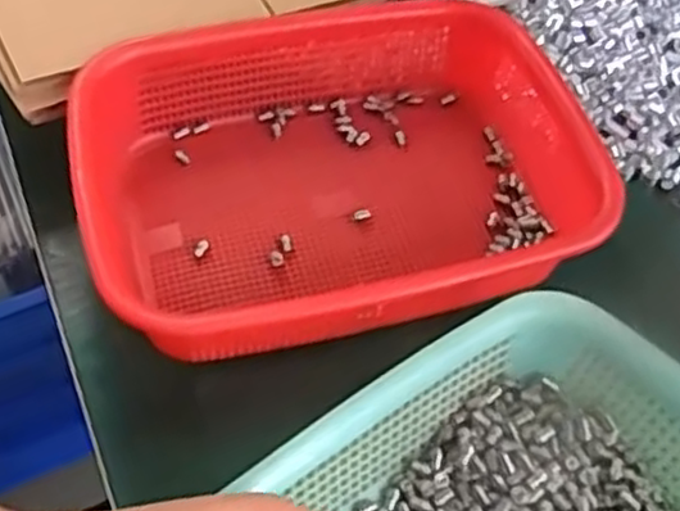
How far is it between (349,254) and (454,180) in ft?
0.299

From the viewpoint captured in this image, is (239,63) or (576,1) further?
(576,1)

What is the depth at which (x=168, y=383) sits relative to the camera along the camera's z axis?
1.526 ft

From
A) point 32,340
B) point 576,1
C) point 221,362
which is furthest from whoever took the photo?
point 32,340

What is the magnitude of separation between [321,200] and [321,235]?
2.7 cm

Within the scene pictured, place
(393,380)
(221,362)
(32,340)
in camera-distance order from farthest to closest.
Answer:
(32,340) → (221,362) → (393,380)

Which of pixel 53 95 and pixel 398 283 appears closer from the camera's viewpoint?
pixel 398 283

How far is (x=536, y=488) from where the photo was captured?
16.60 inches

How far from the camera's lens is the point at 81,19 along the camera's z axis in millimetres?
576

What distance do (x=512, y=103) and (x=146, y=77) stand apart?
250 millimetres

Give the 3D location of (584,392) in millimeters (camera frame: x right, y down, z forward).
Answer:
(123, 68, 443)

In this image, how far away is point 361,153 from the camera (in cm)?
55.8

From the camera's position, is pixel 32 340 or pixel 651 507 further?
pixel 32 340

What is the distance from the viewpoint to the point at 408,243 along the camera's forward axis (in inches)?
20.37

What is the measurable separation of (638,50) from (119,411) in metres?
0.434

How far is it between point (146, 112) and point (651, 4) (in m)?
0.392

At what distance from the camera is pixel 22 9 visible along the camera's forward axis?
56.3cm

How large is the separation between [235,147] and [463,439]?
0.240 meters

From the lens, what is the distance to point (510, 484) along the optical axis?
424mm

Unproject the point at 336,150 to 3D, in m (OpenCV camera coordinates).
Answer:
(-0.002, -0.069, 0.558)

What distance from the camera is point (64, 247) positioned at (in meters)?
0.499

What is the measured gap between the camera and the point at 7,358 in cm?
91.1

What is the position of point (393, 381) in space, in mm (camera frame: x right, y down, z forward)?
(24, 56, 396)
